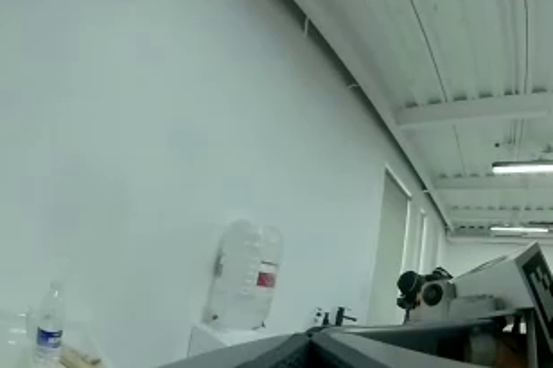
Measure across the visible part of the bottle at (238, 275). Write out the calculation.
True size ≈ 24.8 cm
Endpoints: (216, 270), (274, 283)
Size in the image = √((274 - 216)² + (283 - 270)²) = 59 px
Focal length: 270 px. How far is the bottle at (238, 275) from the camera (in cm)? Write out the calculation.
Depth = focal length × true size / size in the image = 270 × 24.8 / 59 = 113.5 cm
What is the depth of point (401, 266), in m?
3.206
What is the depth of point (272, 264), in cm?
111.9
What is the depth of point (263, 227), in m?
1.163
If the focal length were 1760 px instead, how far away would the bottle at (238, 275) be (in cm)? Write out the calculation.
Depth = focal length × true size / size in the image = 1760 × 24.8 / 59 = 739.8 cm
